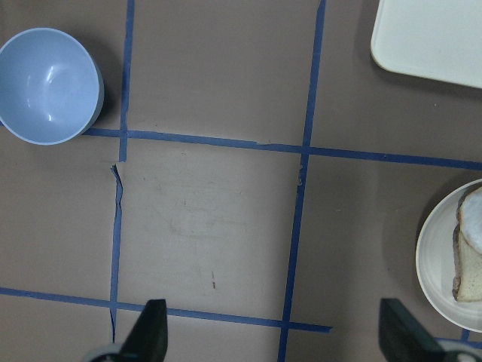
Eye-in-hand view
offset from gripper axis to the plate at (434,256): right by 233 millimetres and down by 70 millimetres
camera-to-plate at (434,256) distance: 452 millimetres
